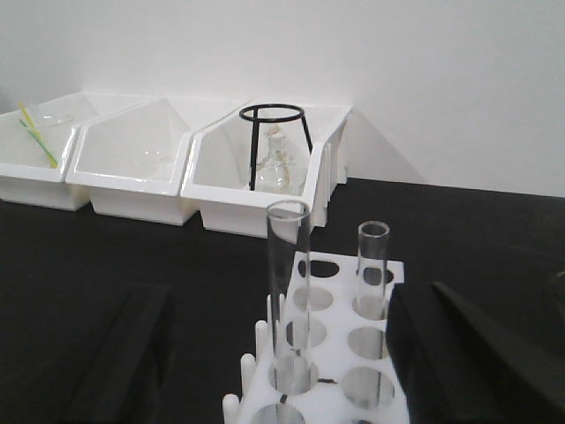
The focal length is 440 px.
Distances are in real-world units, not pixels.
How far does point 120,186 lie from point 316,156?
23.5cm

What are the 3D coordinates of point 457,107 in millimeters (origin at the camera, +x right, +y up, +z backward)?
(233, 121, -589)

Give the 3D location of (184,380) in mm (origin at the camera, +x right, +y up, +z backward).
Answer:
(-72, -134, -322)

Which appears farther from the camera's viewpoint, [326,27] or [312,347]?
[326,27]

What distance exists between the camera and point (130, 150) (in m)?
0.627

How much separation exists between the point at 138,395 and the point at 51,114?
2.332 ft

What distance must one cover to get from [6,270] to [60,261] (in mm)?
52

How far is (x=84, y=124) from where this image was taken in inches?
22.29

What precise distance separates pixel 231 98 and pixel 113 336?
24.52 inches

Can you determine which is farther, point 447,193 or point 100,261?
point 447,193

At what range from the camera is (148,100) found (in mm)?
693

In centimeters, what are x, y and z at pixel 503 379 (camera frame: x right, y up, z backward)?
(3.7, -3.1, -7.4)

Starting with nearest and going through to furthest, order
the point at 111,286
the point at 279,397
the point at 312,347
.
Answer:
the point at 279,397 → the point at 312,347 → the point at 111,286

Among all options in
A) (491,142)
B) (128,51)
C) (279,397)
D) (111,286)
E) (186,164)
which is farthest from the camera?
(128,51)

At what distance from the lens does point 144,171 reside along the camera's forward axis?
0.654 meters

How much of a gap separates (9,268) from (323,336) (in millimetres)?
393

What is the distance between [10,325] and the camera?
38.3cm

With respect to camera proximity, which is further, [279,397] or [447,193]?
[447,193]

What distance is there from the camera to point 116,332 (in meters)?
0.091

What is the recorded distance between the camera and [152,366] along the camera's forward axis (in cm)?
9.2

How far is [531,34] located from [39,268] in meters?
0.622

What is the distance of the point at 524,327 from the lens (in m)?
0.367

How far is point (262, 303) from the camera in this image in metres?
0.401
